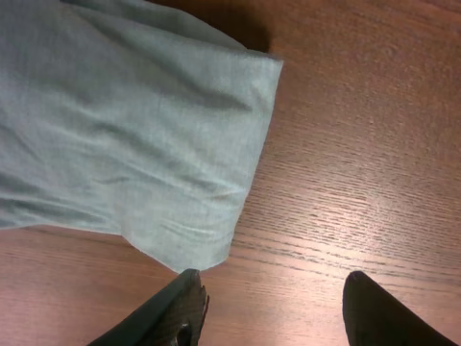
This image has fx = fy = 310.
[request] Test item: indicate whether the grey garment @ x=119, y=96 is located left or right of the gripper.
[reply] Left
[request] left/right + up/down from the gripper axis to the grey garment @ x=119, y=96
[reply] Left by 2.9 inches / up by 1.7 inches
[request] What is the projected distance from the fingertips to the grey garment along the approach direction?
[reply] 3.1 inches
